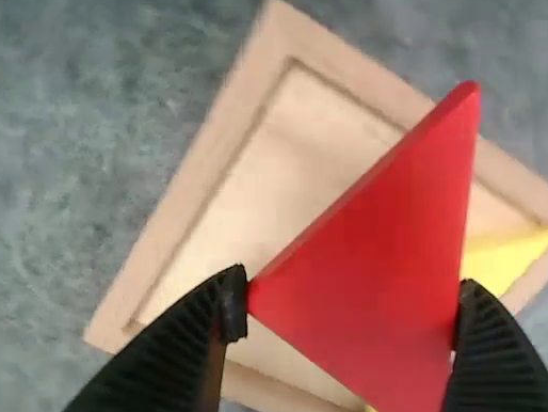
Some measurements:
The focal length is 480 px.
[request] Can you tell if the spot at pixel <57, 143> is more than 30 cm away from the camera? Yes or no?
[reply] No.
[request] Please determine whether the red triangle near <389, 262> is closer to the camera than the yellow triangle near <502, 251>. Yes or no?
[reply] Yes.
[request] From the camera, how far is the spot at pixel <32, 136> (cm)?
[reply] It's roughly 14.1 cm from the lens.
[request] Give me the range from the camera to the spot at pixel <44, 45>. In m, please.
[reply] Maybe 0.131 m.
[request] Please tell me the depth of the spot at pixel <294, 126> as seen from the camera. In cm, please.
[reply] It's roughly 14.0 cm from the lens.
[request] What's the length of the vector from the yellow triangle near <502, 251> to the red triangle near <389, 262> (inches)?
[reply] Best guess: 2.7 in.
